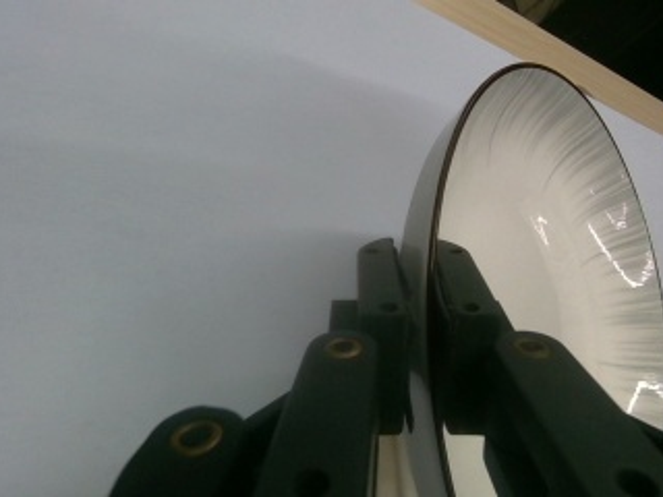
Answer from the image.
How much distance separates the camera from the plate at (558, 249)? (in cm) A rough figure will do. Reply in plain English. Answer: Close to 20 centimetres.
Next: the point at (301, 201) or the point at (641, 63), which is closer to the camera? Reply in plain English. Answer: I'd say the point at (301, 201).
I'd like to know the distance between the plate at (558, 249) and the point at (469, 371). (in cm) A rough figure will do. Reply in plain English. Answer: I get 15 centimetres.
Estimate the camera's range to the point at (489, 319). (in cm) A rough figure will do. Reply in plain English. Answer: 7 centimetres or so.
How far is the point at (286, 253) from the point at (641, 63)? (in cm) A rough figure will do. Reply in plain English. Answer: ~145 centimetres
